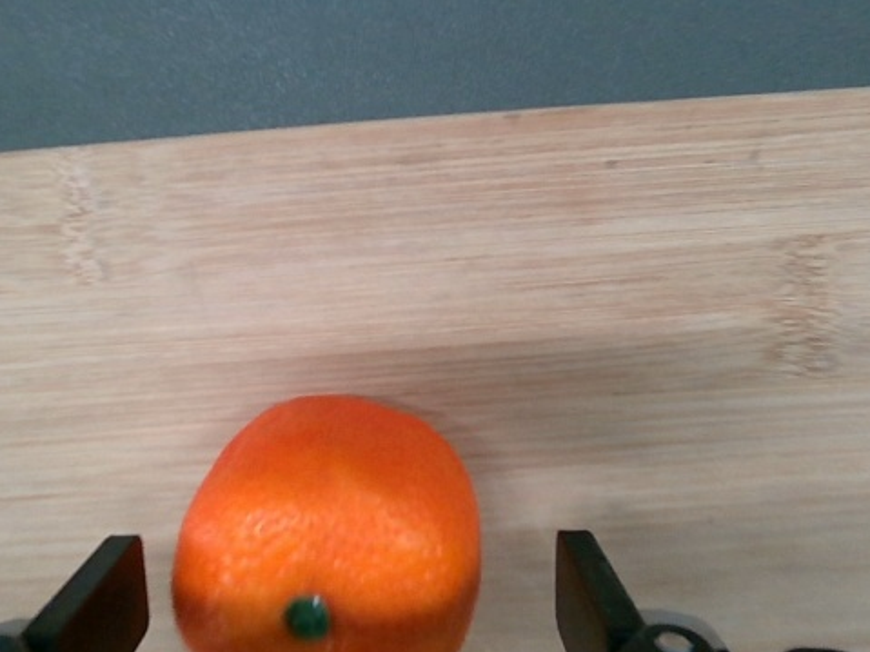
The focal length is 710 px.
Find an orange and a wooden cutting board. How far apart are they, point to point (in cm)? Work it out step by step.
Orange: pixel (329, 554), depth ≈ 13.2 cm
Wooden cutting board: pixel (680, 322), depth ≈ 17.9 cm
Offset in the image plane ≈ 9.5 cm
Depth offset = 17.9 - 13.2 = 4.7 cm
Total distance = √(offset in the image plane² + depth offset²) = √(9.5² + 4.7²) = 10.6 cm
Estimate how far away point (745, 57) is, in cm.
18.1
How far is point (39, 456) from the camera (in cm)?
18.8
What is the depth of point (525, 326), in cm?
18.0
